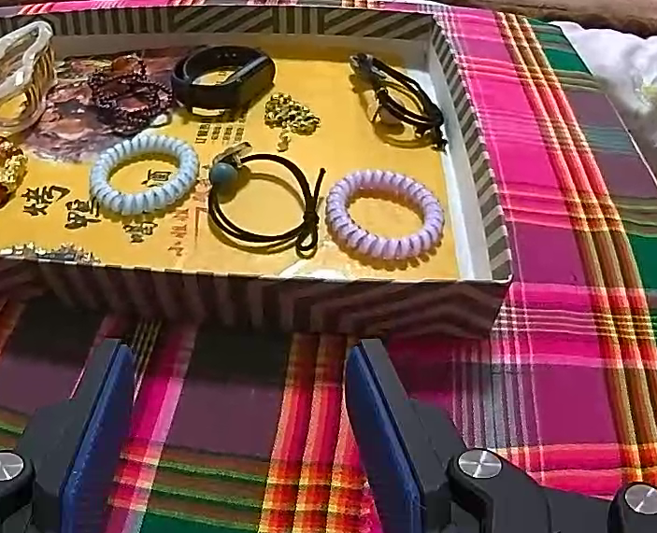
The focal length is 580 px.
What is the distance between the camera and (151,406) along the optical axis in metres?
0.195

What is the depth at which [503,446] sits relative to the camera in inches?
7.57

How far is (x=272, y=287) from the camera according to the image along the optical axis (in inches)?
7.75

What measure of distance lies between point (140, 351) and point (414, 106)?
0.704 ft

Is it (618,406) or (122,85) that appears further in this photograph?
(122,85)

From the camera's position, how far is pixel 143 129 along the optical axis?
300mm

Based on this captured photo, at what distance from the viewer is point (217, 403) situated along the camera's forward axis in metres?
0.199

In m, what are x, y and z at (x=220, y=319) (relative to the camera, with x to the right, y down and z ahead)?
(-0.041, 0.020, 0.215)

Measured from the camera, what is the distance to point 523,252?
10.08 inches

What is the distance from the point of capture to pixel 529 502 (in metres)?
0.075

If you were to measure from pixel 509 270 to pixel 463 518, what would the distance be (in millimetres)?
134

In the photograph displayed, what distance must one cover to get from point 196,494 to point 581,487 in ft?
0.436

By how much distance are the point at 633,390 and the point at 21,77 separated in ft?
1.115

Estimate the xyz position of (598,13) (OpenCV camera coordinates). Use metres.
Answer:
(0.346, -0.297, 0.606)

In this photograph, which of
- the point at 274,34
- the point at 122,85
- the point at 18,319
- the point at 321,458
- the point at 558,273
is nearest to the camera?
the point at 321,458

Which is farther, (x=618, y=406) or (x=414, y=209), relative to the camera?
(x=414, y=209)

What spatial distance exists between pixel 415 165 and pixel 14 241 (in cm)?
20.1

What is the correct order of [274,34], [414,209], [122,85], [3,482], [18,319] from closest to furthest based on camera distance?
[3,482]
[18,319]
[414,209]
[122,85]
[274,34]

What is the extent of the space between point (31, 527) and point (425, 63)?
1.184 feet

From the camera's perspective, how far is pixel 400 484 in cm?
8.4

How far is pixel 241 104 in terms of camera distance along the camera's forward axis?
12.24 inches

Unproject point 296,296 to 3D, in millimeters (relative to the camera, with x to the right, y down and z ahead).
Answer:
(-11, 10, 200)
